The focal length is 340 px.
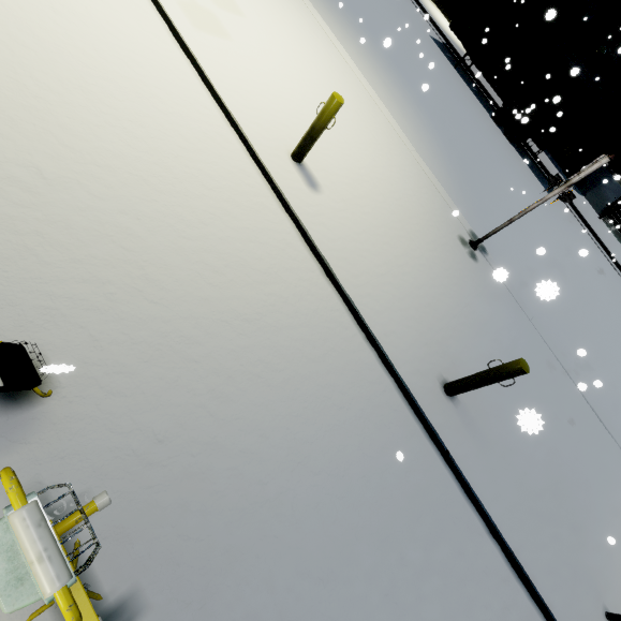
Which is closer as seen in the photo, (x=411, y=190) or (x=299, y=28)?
(x=411, y=190)

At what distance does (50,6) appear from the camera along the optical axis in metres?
4.26

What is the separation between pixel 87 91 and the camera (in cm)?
399

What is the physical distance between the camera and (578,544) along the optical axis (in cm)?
517

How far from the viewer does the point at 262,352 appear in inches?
149

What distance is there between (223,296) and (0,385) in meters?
2.00

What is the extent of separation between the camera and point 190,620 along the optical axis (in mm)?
2533

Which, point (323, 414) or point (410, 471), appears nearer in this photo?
point (323, 414)

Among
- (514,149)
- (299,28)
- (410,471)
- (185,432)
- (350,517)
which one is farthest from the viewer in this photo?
(514,149)

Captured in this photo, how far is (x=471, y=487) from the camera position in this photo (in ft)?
15.2

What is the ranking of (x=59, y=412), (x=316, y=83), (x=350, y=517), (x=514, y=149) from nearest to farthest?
1. (x=59, y=412)
2. (x=350, y=517)
3. (x=316, y=83)
4. (x=514, y=149)

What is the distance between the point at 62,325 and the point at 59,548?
230 cm

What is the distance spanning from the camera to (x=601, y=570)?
5190 mm

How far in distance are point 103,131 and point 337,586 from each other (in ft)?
17.1

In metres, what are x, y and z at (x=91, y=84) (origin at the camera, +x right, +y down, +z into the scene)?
(-2.60, -2.70, 4.07)

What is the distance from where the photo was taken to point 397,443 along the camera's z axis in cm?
427

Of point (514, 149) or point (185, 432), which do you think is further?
point (514, 149)

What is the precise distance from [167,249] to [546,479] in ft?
21.2

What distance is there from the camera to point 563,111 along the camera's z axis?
51.9 ft

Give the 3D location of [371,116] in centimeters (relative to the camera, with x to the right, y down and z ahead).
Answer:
(148, -467, 802)

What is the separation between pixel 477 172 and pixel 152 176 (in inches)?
455

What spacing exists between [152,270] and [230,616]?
9.75ft

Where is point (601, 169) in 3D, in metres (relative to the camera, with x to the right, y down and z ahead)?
(22.26, -10.77, 25.18)
